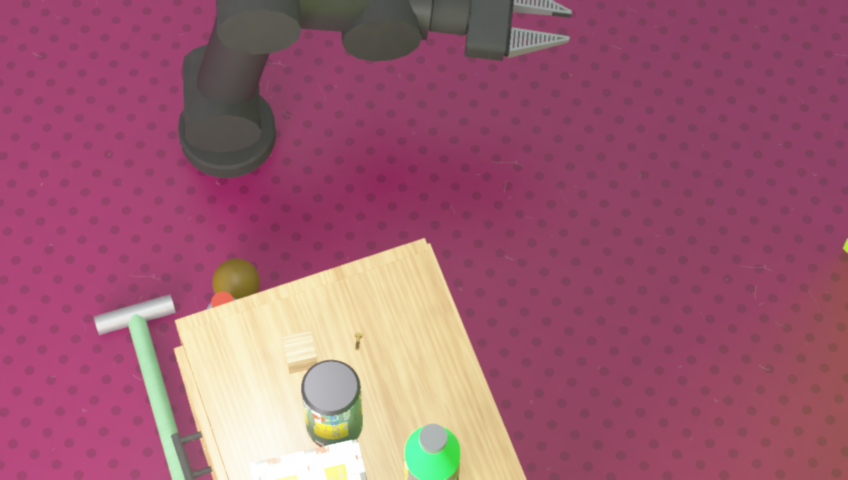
**Which one is closer up, the ball at pixel <236, 278> or the bottle at pixel <432, 454>?**
the bottle

**Estimate, in the real 3D scene, the distance from the ball at pixel <236, 278> to the can at pixel <332, 403>. Use m.**
0.60 m

**Does the can at pixel <332, 403> sit beyond the 4 m mark from the camera?**
no

